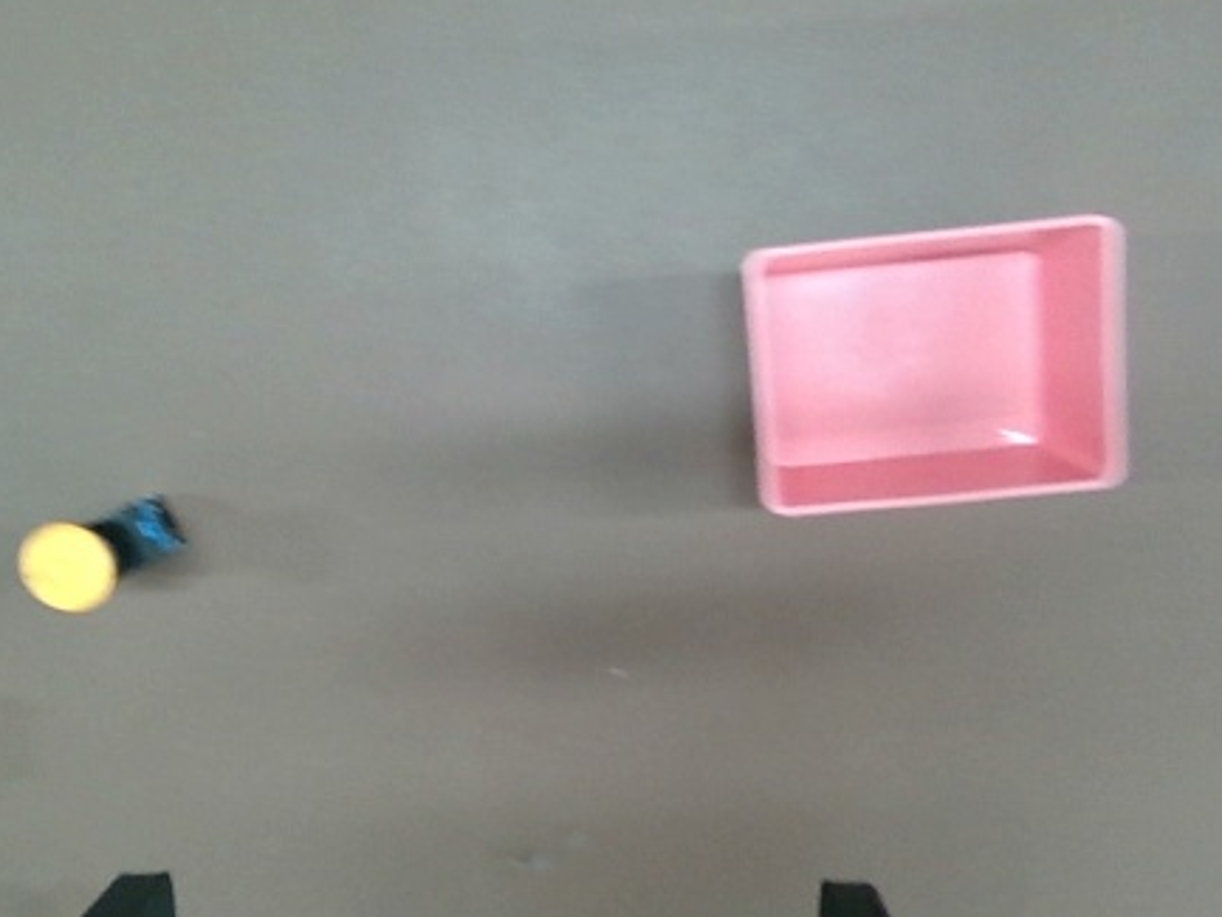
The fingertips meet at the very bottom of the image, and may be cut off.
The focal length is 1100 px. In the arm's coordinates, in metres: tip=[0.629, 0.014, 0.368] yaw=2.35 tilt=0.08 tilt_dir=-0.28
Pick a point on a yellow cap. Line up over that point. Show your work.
Yellow cap: pixel (69, 562)
Going straight down, the gripper lands at: (606, 515)
Gap right in the image ≈ -0.229 m
Gap up in the image ≈ -0.008 m
Image right, in the arm's axes = (cos(yaw), sin(yaw)) = (cos(2.35), sin(2.35)) = (-0.703, 0.711)
Image up, in the arm's axes = (-sin(yaw), cos(yaw)) = (-0.711, -0.703)
Move = gap right × image right + gap up × image up = -0.229 × (-0.703, 0.711) + (-0.008) × (-0.711, -0.703) = (0.167, -0.157) m
New position = tip + move = (0.629, 0.014) + (0.167, -0.157) = (0.796, -0.143) m
Distance to move = √(0.167² + (-0.157)²) = 0.229 m
Lined up before the move (within 0.02 m)? 0.229 ≥ 0.02, so no
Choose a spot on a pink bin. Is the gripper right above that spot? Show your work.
Pink bin: pixel (946, 365)
Going straight down, the gripper lands at: (606, 515)
Gap right in the image ≈ 0.159 m
Gap up in the image ≈ 0.072 m
Image right, in the arm's axes = (cos(yaw), sin(yaw)) = (cos(2.35), sin(2.35)) = (-0.703, 0.711)
Image up, in the arm's axes = (-sin(yaw), cos(yaw)) = (-0.711, -0.703)
Move = gap right × image right + gap up × image up = 0.159 × (-0.703, 0.711) + 0.072 × (-0.711, -0.703) = (-0.163, 0.062) m
New position = tip + move = (0.629, 0.014) + (-0.163, 0.062) = (0.466, 0.076) m
Distance to move = √((-0.163)² + 0.062²) = 0.174 m
Lined up (within 0.02 m)? 0.174 ≥ 0.02, so no
